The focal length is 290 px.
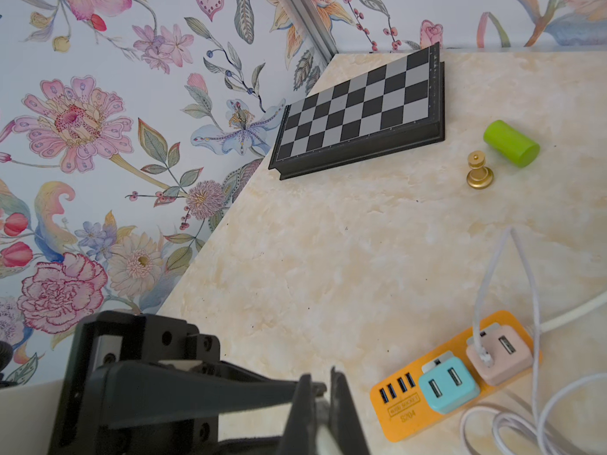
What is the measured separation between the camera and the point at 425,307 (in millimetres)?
330

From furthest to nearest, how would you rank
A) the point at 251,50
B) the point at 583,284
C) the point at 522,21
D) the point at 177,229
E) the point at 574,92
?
the point at 177,229 → the point at 251,50 → the point at 522,21 → the point at 574,92 → the point at 583,284

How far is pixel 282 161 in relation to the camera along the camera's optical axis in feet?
1.837

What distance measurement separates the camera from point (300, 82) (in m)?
0.731

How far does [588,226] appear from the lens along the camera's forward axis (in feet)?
0.895

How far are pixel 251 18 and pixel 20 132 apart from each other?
445 millimetres

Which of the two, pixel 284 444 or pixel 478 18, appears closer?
pixel 284 444

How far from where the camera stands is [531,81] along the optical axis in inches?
14.59

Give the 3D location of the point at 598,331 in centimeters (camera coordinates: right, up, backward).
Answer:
(25.7, -8.5, -23.9)

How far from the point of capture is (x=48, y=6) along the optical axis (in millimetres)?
448

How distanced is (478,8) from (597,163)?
0.279 meters

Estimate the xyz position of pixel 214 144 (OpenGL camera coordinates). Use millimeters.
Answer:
(-195, 172, -659)

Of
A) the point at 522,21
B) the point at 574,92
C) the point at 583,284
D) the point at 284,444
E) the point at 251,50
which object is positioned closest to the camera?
the point at 284,444

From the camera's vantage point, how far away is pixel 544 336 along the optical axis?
259 mm

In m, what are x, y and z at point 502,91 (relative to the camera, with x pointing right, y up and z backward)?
(0.277, 0.176, -0.389)

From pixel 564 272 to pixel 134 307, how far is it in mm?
766

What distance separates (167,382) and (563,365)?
12.40 inches

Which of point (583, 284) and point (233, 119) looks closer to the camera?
point (583, 284)

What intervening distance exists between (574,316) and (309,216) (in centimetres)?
36.0

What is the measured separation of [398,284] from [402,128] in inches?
8.23

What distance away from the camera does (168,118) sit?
591mm

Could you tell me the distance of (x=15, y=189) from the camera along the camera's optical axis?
0.499m

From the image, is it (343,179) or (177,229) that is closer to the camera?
(343,179)
